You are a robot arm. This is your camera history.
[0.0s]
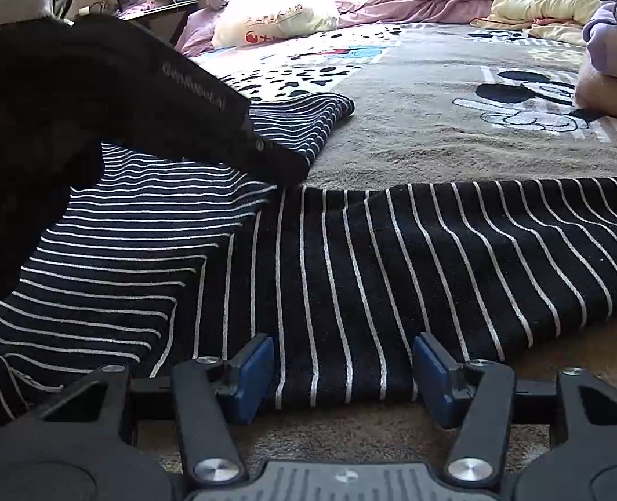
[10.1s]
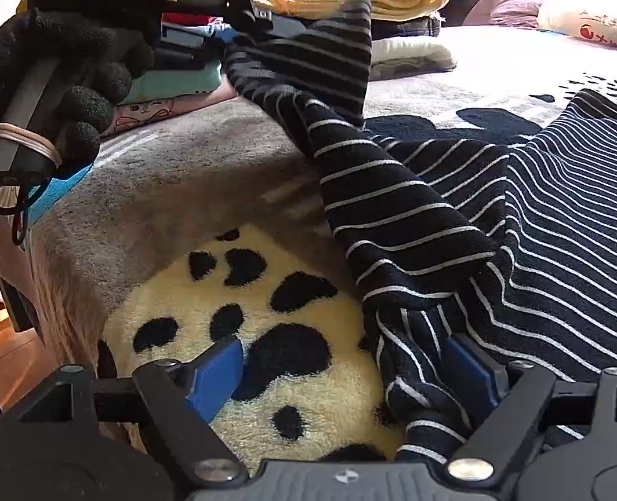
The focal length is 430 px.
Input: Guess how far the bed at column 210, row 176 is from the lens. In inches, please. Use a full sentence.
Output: The z-distance from the camera to the bed at column 210, row 176 is 10.8 inches.
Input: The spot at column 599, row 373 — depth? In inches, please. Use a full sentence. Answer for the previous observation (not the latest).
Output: The camera sees the spot at column 599, row 373 at a depth of 4.8 inches.
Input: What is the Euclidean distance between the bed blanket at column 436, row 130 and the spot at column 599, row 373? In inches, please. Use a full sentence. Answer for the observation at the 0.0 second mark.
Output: The spot at column 599, row 373 lies at a distance from the bed blanket at column 436, row 130 of about 10.1 inches.
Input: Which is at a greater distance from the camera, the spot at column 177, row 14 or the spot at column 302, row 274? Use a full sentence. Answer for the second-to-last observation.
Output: When the spot at column 177, row 14 and the spot at column 302, row 274 are compared by camera distance, the farther is the spot at column 177, row 14.
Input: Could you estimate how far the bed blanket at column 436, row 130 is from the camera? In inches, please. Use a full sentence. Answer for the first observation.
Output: The camera is separated from the bed blanket at column 436, row 130 by 13.2 inches.
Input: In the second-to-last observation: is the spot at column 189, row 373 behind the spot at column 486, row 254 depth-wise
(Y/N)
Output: N
